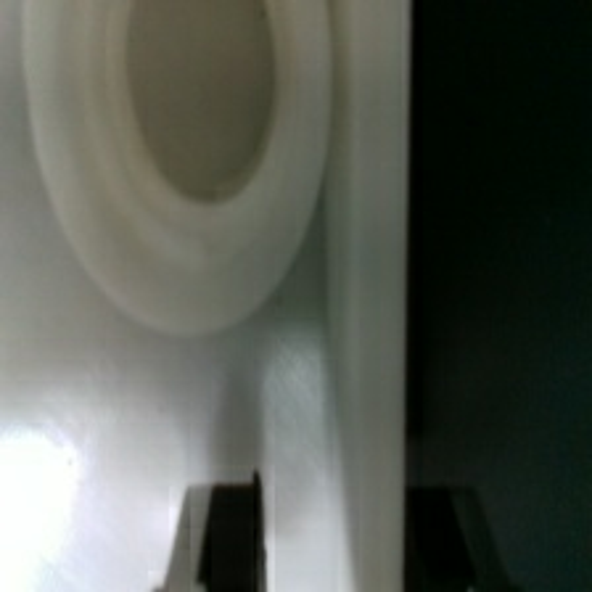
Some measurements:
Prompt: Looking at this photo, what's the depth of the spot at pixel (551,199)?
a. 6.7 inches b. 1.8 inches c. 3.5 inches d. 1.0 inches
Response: c. 3.5 inches

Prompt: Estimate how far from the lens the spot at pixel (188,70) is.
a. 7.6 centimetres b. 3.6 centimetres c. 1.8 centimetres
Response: a. 7.6 centimetres

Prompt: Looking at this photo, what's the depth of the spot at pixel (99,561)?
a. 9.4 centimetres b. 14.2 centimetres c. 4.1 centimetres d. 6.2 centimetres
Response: a. 9.4 centimetres

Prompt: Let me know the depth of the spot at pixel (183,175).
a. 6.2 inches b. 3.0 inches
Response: b. 3.0 inches

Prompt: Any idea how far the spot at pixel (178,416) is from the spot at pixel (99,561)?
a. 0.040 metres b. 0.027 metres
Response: b. 0.027 metres

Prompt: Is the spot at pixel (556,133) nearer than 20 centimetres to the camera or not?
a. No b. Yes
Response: b. Yes

